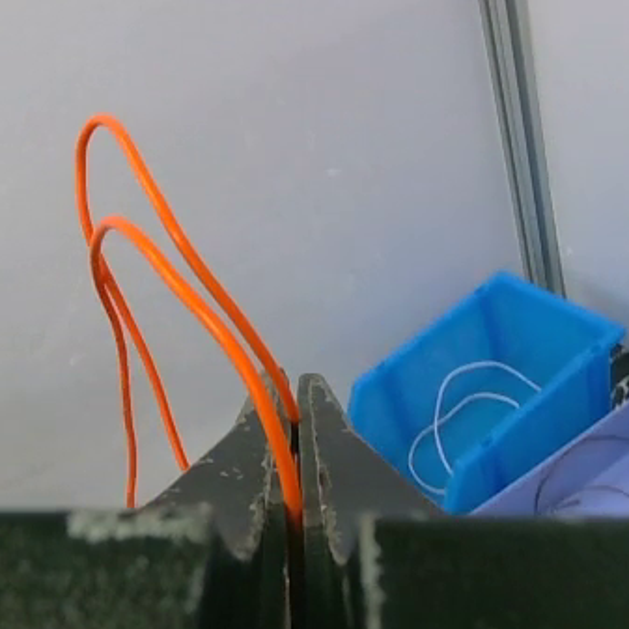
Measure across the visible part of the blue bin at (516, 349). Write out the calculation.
Real size ≈ 16.6 cm
Edges: (442, 317), (546, 456)
Size in pixels = √((546 - 442)² + (456 - 317)²) = 174 px
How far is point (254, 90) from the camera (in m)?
0.627
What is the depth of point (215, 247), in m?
0.688
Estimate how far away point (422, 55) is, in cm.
66.3
